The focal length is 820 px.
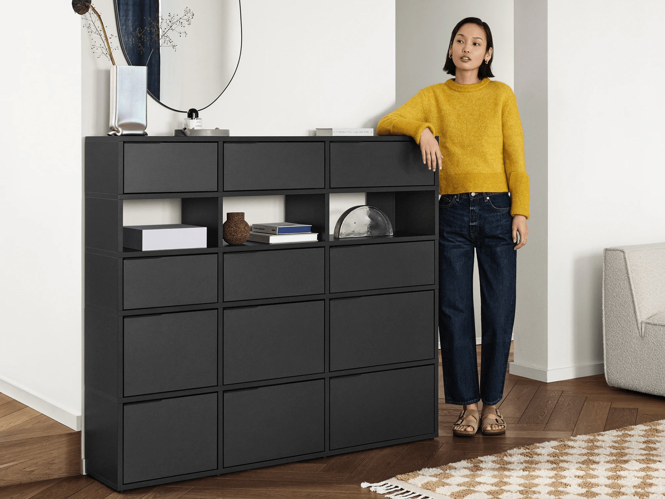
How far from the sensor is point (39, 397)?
297 cm

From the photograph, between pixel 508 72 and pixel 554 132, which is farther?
pixel 508 72

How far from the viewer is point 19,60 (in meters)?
2.80

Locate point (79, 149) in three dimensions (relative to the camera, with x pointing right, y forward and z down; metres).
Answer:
(-0.89, 2.89, -0.35)

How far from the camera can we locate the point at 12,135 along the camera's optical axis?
2.84 metres

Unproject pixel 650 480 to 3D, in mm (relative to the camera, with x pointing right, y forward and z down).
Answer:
(1095, 2826, 795)

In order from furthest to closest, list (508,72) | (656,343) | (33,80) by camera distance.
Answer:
1. (508,72)
2. (656,343)
3. (33,80)

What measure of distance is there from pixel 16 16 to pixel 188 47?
609mm

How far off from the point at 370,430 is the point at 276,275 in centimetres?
76

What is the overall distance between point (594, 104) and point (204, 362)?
267cm

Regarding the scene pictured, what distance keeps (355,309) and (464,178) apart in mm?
717

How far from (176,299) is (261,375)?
1.42 feet

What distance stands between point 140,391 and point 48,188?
2.57ft

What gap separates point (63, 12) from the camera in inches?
111

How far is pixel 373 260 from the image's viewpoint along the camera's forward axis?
10.5 feet

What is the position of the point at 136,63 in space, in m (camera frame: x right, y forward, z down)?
(-0.71, 2.98, -0.67)

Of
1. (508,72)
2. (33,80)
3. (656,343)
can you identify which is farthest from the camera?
(508,72)

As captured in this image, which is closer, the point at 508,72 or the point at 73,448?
the point at 73,448

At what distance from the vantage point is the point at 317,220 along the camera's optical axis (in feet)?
10.3

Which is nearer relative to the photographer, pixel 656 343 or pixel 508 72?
pixel 656 343

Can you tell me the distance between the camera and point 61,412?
2.97 meters

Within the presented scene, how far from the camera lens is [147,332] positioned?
2.76 metres

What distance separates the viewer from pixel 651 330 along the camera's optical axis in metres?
4.02
